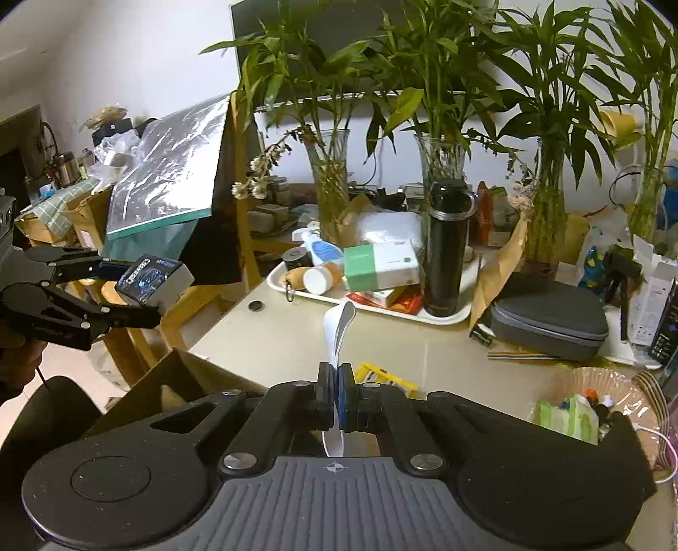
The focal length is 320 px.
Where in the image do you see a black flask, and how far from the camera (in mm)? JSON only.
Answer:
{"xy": [447, 250], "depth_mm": 471}

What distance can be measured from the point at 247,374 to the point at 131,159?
94.4 cm

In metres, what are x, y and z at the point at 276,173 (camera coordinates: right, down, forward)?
(-0.261, -0.537, 1.326)

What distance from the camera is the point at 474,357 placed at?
46.1 centimetres

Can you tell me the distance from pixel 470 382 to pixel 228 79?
143.4cm

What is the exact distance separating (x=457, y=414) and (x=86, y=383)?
4.976ft

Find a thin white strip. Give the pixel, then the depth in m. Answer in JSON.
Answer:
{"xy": [337, 324], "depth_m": 0.151}

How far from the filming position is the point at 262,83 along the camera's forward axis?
522 mm

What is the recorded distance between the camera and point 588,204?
0.762 meters

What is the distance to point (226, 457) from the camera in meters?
0.055

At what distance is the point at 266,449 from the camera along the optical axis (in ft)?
0.193

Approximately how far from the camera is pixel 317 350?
20.41 inches

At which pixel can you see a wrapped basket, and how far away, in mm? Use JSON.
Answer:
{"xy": [593, 407], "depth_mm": 316}

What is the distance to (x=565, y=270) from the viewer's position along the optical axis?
594 millimetres

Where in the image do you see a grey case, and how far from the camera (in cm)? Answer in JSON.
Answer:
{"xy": [546, 320], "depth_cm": 39.2}

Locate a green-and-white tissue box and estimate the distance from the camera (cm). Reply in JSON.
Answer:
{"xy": [381, 267], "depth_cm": 54.3}

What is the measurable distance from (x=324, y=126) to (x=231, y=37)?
92.3 centimetres

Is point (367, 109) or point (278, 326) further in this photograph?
point (367, 109)

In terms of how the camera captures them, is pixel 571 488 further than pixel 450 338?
No

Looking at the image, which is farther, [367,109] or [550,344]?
[367,109]

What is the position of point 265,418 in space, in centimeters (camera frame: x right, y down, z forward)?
(-1.7, 3.0, 7.3)

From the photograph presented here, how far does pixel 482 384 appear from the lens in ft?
1.373

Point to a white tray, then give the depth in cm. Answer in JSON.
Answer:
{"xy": [462, 309], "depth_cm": 53.9}
